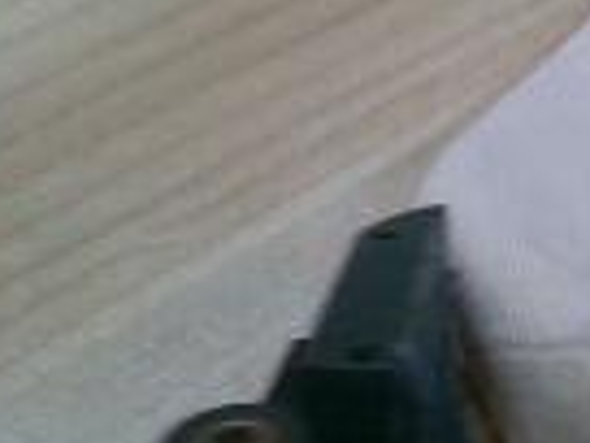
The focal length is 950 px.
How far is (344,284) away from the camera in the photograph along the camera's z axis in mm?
86

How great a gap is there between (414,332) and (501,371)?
2.3 centimetres

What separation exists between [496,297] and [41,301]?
5.1cm

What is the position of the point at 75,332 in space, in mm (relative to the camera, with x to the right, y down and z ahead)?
(-23, 12, 113)

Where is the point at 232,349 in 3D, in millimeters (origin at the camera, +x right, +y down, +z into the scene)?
(-7, 15, 112)

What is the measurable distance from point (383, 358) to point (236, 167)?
0.186 feet

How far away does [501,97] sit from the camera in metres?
0.133

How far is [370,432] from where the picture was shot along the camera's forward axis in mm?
72

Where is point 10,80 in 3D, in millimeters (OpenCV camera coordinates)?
(-34, -17, 130)

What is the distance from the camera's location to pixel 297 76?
0.438ft

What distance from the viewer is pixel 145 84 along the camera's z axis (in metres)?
0.131

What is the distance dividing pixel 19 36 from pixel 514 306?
7.4cm

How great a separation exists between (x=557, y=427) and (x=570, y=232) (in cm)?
2.6

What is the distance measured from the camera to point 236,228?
0.121 metres

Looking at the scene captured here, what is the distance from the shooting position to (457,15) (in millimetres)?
142

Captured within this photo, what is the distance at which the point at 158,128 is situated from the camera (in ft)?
0.419

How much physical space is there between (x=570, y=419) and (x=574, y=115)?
0.159ft

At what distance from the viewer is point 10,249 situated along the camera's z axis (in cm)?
11.7
